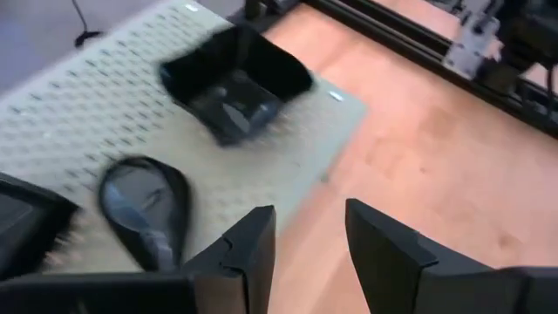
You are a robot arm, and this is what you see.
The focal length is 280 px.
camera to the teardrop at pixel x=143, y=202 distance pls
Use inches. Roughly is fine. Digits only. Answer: 7
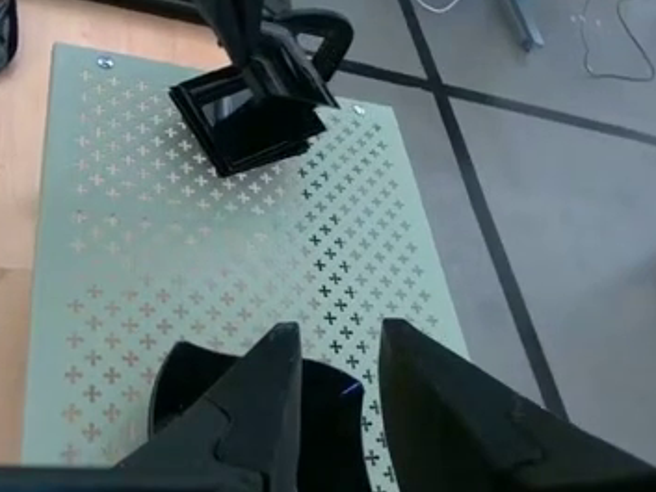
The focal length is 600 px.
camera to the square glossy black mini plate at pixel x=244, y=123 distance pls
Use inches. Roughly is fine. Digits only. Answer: 13
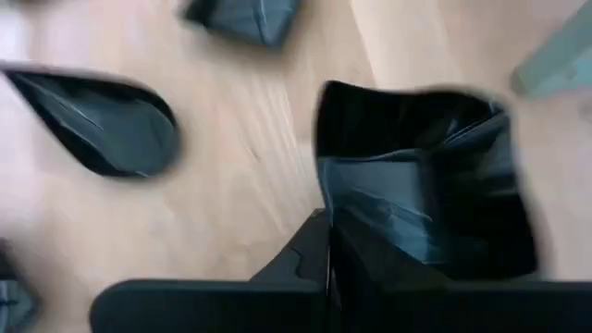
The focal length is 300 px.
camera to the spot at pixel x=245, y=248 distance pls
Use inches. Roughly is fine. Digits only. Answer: 6
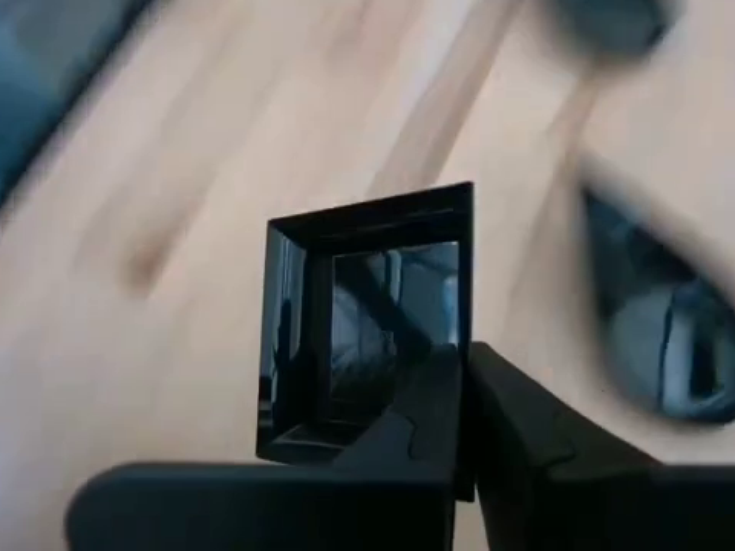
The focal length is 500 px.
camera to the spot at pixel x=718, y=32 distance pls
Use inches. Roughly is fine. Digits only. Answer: 8
